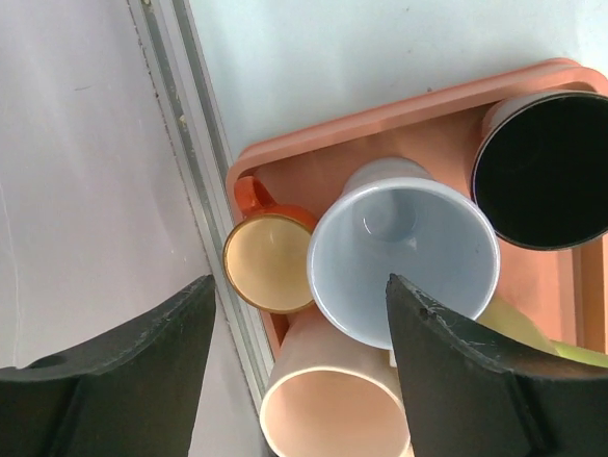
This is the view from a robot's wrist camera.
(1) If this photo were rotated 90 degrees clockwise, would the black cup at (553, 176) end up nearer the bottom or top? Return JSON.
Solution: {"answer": "bottom"}
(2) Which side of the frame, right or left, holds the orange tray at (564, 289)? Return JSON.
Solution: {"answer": "right"}
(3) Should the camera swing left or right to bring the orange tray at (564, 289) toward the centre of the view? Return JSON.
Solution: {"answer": "right"}
